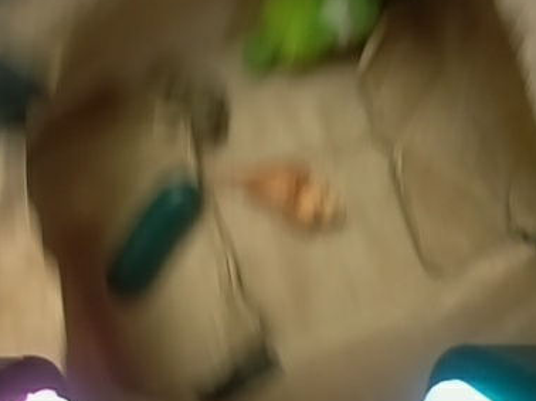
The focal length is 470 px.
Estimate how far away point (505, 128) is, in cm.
24.9
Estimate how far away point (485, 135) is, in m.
0.256
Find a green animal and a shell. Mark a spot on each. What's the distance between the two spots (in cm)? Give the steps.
Green animal: at (304, 16), depth ≈ 22.5 cm
Shell: at (292, 194), depth ≈ 23.5 cm
Difference across the image ≈ 8.7 cm
Depth difference = 23.5 - 22.5 = 1.0 cm
Straight-line distance = √(difference across the image² + depth difference²) = √(8.7² + 1.0²) = 8.8 cm
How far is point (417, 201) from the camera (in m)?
0.257
